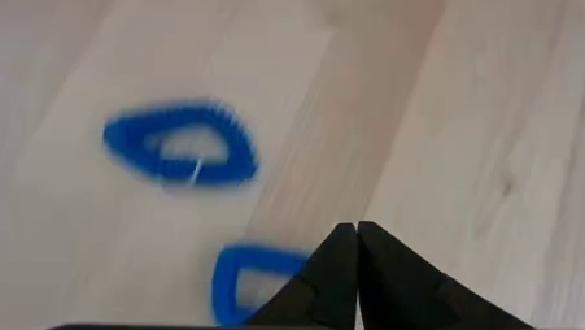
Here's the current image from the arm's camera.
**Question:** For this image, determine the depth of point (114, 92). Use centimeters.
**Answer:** 18.0

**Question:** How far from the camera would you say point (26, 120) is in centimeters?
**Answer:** 17.1

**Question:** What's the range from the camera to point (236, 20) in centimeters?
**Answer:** 19.7

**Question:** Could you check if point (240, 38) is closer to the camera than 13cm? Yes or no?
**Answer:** No.

